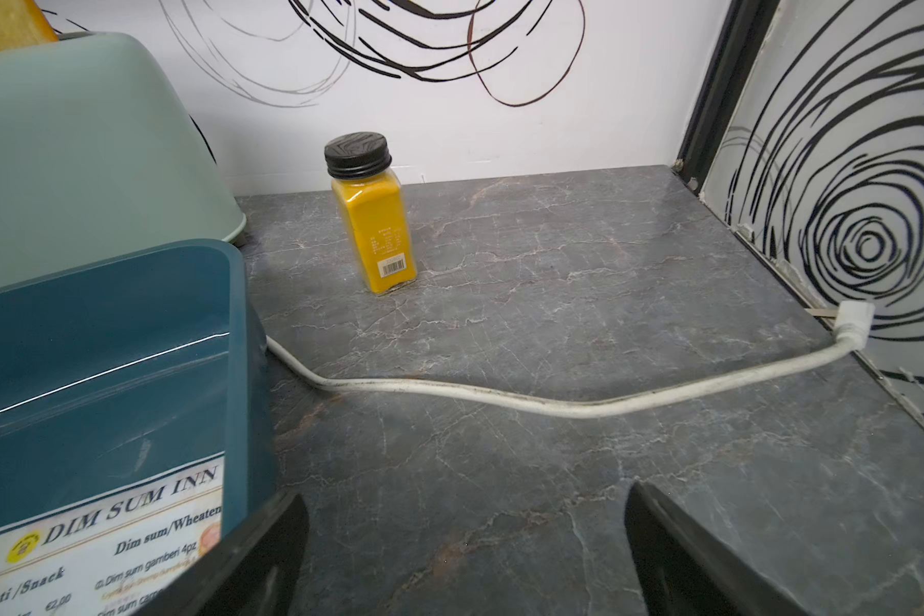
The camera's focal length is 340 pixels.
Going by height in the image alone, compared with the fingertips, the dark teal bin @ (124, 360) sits higher.
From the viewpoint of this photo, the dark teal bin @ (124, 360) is 9.5 inches away.
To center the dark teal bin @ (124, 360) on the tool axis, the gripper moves 9.5 inches left and 2.0 inches down.
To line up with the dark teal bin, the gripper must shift left.
